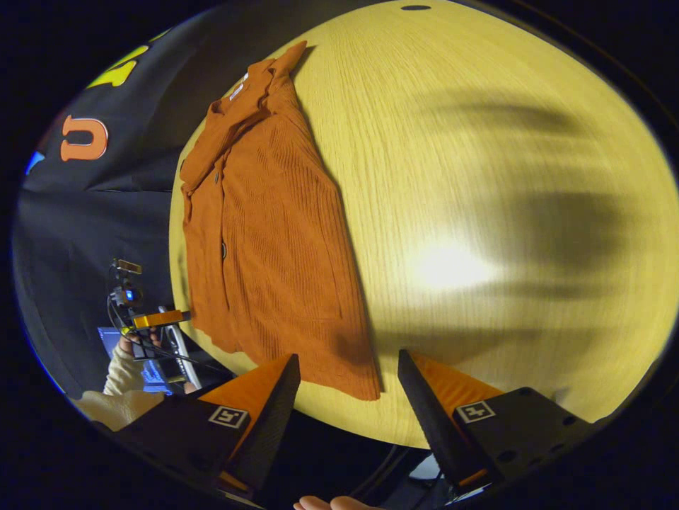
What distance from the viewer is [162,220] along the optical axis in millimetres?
869

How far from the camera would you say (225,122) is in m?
0.31

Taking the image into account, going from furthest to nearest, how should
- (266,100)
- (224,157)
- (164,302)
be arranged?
(164,302) > (224,157) > (266,100)

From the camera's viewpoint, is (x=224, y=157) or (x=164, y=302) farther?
(x=164, y=302)

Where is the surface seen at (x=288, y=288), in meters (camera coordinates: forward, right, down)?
(0.197, -0.046, 0.034)

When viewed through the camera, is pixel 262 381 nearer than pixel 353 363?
Yes

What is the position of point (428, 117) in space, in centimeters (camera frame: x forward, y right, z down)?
(13.2, 6.5, -11.7)

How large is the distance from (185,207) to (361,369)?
0.52m

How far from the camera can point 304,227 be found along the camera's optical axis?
0.19m

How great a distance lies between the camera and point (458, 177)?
12.6 centimetres

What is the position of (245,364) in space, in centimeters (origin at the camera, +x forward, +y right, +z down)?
(27.9, -14.1, 18.1)

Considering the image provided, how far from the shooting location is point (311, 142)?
18.9 cm

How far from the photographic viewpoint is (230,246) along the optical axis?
262 millimetres

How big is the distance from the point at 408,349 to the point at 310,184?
0.556 feet

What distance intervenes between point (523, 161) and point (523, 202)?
3.2 cm

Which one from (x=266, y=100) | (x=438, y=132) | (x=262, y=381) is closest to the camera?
(x=262, y=381)

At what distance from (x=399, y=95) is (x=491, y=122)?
8.2 centimetres

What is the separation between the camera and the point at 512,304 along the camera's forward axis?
107mm

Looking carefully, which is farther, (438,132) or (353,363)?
(353,363)

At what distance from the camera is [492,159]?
11.0cm

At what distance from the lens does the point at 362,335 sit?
0.16m

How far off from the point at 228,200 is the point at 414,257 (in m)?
0.25

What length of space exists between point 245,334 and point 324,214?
185 mm
